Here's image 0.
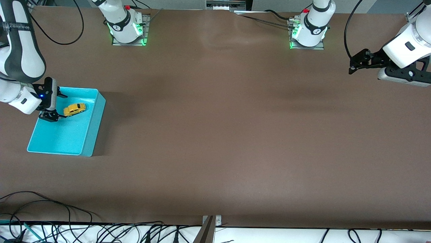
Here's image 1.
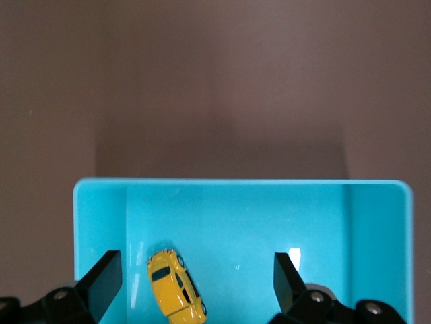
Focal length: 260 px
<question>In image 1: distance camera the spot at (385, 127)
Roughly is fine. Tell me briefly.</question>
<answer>The camera is separated from the spot at (385, 127) by 0.33 m.</answer>
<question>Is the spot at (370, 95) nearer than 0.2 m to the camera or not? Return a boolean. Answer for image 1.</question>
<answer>false</answer>
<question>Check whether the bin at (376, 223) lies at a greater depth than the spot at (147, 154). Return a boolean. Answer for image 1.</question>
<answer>false</answer>
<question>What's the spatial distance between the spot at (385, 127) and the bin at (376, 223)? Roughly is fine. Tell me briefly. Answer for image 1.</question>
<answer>From the spot at (385, 127) to the bin at (376, 223) it is 0.13 m.</answer>
